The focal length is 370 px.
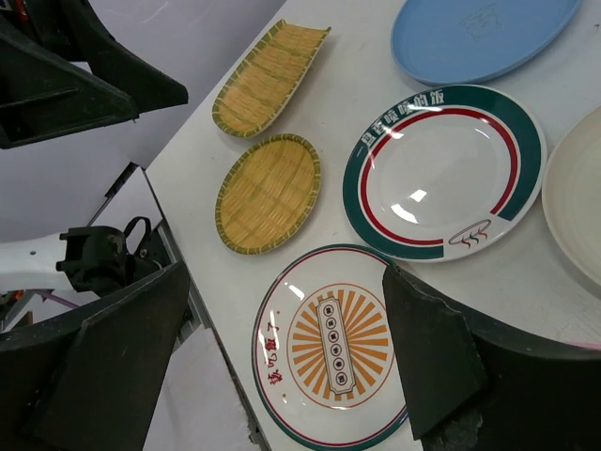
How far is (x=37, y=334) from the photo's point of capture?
0.07m

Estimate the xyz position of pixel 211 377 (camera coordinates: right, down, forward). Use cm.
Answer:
(-11.2, 18.4, 46.0)

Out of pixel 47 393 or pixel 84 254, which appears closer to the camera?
pixel 47 393

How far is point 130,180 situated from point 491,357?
0.81m

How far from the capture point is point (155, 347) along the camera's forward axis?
0.12 metres

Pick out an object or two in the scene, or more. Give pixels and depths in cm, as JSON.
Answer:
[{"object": "oblong woven dish", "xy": [268, 75], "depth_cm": 61.0}]

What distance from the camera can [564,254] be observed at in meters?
0.30

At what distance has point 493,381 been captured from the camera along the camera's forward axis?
0.215ft

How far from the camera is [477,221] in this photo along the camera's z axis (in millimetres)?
345

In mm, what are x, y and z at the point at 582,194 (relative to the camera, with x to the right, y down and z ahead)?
(236, -31, 304)

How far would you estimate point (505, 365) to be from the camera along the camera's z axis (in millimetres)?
62

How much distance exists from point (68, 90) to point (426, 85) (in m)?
0.36

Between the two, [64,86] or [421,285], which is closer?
[421,285]

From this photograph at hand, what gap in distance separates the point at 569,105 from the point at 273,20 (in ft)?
1.76

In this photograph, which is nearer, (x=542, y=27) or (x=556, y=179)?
(x=556, y=179)

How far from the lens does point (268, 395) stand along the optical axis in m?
0.39

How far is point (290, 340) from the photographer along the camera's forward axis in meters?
0.41

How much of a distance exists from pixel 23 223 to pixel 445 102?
0.81 metres
